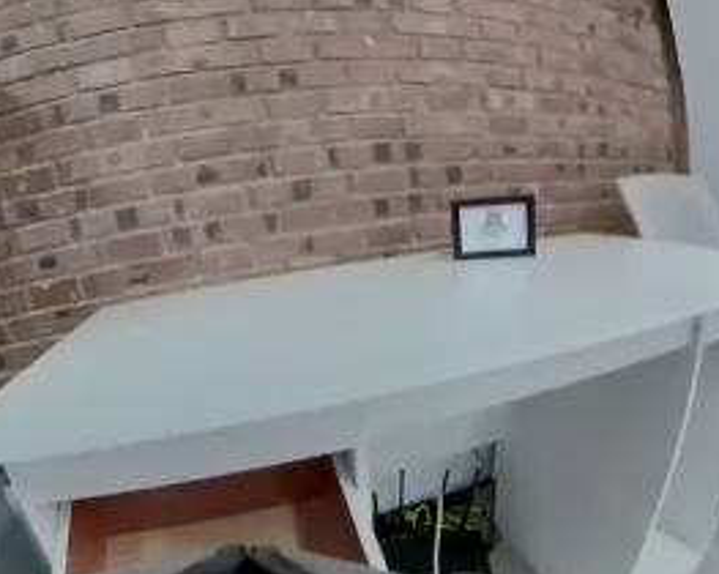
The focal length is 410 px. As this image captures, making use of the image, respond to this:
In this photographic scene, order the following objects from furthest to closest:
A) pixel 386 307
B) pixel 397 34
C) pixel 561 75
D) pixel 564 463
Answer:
pixel 561 75
pixel 397 34
pixel 564 463
pixel 386 307

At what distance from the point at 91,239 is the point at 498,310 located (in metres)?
0.73

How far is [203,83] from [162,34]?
133 mm

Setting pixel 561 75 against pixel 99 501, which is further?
pixel 561 75

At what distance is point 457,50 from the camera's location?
3.148 feet

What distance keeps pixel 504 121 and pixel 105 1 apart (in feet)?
3.07

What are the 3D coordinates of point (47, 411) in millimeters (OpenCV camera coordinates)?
(-253, 99, 265)

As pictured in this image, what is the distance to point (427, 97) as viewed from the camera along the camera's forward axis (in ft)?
3.10

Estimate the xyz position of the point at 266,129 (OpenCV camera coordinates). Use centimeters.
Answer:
(-17.8, -32.4, 81.5)

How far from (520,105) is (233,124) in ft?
2.37

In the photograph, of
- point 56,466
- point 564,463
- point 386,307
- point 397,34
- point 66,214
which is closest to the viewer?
point 56,466

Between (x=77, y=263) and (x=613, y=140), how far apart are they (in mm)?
1467

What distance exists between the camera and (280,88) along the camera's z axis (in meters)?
0.81

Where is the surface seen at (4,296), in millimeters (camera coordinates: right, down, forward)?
(-712, -2, 643)

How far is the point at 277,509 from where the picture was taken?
0.44 metres

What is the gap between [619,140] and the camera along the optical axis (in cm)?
121.1

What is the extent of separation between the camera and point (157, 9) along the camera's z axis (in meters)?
0.70

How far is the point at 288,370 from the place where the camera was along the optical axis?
0.33 metres

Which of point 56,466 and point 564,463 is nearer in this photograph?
point 56,466

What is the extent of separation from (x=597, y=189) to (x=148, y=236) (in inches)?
47.66

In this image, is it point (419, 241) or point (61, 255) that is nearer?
point (61, 255)

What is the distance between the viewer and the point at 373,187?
36.30 inches

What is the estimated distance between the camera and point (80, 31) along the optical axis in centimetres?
64.3
